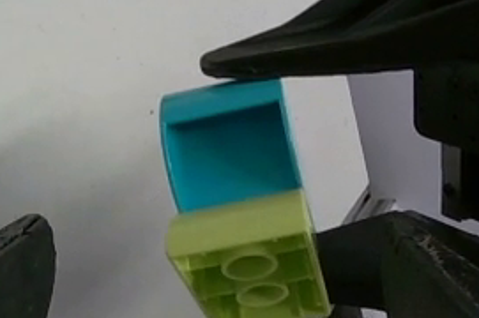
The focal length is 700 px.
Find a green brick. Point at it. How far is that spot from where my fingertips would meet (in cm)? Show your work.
Where the fingertips would meet: pixel (214, 233), depth: about 14.9 cm
Green brick: pixel (246, 262), depth: about 16.5 cm
Ahead = object depth - fingertip depth = 16.5 - 14.9 = 1.6 cm
Right of the fingertips: about 0.7 cm
Down from the fingertips: about 0.9 cm
Total distance = sqrt(ahead^2 + right^2 + down^2) = sqrt(1.6^2 + 0.7^2 + 0.9^2) = 2.0 cm
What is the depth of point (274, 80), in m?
0.18
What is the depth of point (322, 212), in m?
0.68
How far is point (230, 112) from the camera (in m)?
0.17
